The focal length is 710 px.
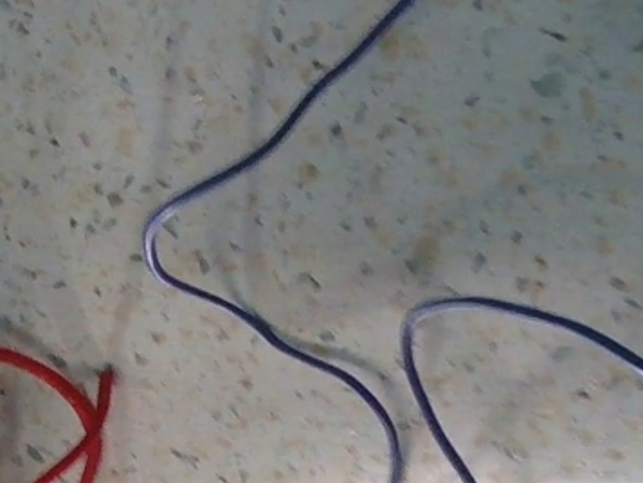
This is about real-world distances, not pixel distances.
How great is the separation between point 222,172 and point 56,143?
1.40 inches

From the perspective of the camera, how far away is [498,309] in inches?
4.56

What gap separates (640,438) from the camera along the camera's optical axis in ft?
0.363

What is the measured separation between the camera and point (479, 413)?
4.79 inches

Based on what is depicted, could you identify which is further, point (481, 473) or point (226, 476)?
point (226, 476)

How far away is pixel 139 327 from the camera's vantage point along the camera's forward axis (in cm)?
14.7

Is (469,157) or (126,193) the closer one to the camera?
(469,157)

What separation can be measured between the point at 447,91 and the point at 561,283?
3.6 centimetres

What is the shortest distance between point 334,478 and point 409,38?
0.272ft

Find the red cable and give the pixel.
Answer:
(92, 433)

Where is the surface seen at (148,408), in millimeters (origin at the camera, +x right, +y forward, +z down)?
(-36, 151, 35)

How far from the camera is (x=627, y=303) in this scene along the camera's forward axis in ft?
0.351

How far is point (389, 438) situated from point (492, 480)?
0.021 m

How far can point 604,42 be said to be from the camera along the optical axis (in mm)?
101

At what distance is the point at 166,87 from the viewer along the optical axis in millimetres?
132

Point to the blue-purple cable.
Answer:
[393,433]

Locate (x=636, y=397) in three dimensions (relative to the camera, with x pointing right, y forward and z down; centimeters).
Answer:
(5.2, 11.0, 2.6)

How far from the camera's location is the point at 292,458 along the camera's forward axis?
5.51 inches

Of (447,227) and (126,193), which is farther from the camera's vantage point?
(126,193)
